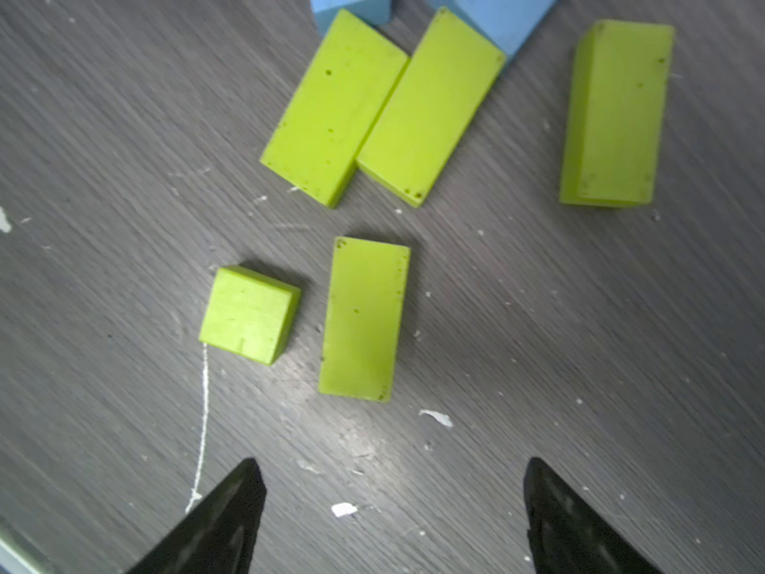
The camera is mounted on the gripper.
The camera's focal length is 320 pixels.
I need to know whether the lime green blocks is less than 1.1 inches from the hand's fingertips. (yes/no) No
